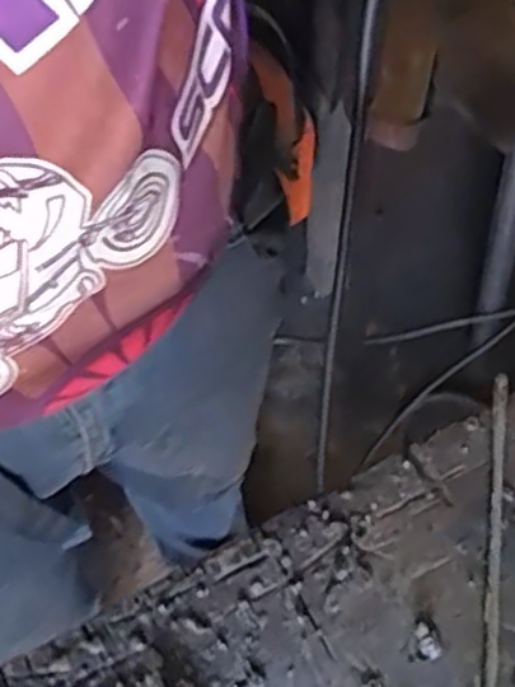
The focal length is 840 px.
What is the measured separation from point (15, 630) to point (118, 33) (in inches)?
18.06

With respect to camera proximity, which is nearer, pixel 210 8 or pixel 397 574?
pixel 397 574

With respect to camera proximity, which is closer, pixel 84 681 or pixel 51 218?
pixel 84 681

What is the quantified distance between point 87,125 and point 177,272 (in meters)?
0.081

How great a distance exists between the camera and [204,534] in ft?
3.173

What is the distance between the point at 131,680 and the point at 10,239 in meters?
0.126

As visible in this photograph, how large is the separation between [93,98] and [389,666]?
0.174 m

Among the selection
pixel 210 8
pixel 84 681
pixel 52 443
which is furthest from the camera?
pixel 52 443

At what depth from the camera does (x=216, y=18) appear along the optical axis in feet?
0.935

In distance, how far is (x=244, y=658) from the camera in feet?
0.714

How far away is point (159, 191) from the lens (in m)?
0.275

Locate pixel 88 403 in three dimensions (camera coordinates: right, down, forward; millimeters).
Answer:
(-90, 33, 451)

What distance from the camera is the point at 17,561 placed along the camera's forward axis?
52.2cm

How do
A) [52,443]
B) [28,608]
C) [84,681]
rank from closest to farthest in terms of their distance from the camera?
[84,681] < [52,443] < [28,608]

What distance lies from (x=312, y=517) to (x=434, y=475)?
3.9 cm

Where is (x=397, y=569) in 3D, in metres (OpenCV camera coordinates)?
(0.039, 0.063, 0.230)

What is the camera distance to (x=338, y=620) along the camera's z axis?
22.3cm

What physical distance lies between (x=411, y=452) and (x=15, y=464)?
0.283 m

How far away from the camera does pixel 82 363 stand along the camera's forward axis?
0.316 metres

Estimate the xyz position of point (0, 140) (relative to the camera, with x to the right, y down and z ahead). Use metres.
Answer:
(-0.068, -0.053, 0.230)

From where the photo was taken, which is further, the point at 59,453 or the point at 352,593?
the point at 59,453

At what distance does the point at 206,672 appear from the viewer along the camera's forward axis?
215 millimetres

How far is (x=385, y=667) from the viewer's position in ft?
0.712
